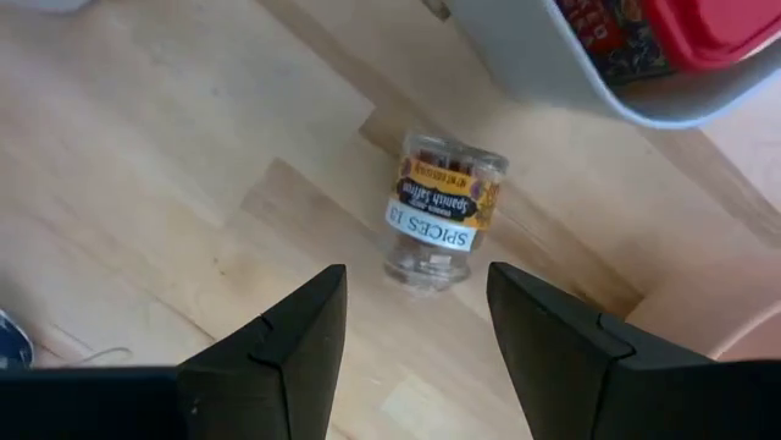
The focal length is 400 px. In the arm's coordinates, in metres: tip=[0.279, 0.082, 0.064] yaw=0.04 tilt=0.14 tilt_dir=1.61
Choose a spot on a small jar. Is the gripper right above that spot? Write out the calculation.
Small jar: at (452, 172)
Spot straight below the gripper: (416, 246)
Offset right in the picture: about 0.012 m
Offset up in the picture: about 0.027 m
Picture right, in the arm's axes = (cos(yaw), sin(yaw)) = (cos(0.04), sin(0.04)) = (0.999, 0.040)
Picture up, in the arm's axes = (-sin(yaw), cos(yaw)) = (-0.040, 0.999)
Move = offset right * picture right + offset up * picture up = 0.012 * (0.999, 0.040) + 0.027 * (-0.040, 0.999) = (0.011, 0.027) m
Goal = tip + move = (0.279, 0.082) + (0.011, 0.027) = (0.290, 0.109) m
Length of the move = sqrt(0.011^2 + 0.027^2) = 0.029 m
Lined up (within 0.02 m)? 0.029 >= 0.02, so no
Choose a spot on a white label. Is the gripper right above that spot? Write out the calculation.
White label: at (452, 236)
Spot straight below the gripper: (416, 246)
Offset right in the picture: about 0.012 m
Offset up in the picture: about 0.005 m
Picture right, in the arm's axes = (cos(yaw), sin(yaw)) = (cos(0.04), sin(0.04)) = (0.999, 0.040)
Picture up, in the arm's axes = (-sin(yaw), cos(yaw)) = (-0.040, 0.999)
Move = offset right * picture right + offset up * picture up = 0.012 * (0.999, 0.040) + 0.005 * (-0.040, 0.999) = (0.012, 0.005) m
Goal = tip + move = (0.279, 0.082) + (0.012, 0.005) = (0.291, 0.087) m
Length of the move = sqrt(0.012^2 + 0.005^2) = 0.013 m
Lined up (within 0.02 m)? 0.013 < 0.02, so yes
